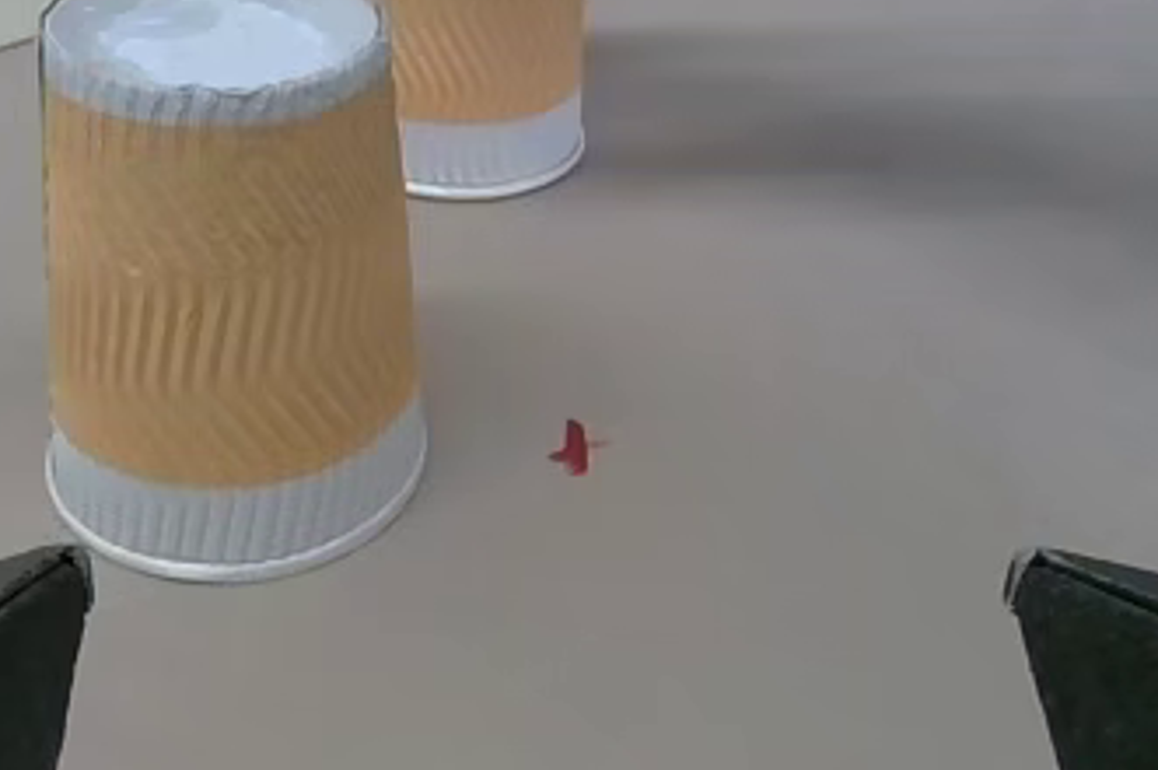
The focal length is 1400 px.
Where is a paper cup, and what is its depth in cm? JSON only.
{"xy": [229, 232], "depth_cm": 20.6}
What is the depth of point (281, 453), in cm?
23.0
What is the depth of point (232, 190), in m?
0.20
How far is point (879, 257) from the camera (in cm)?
32.7
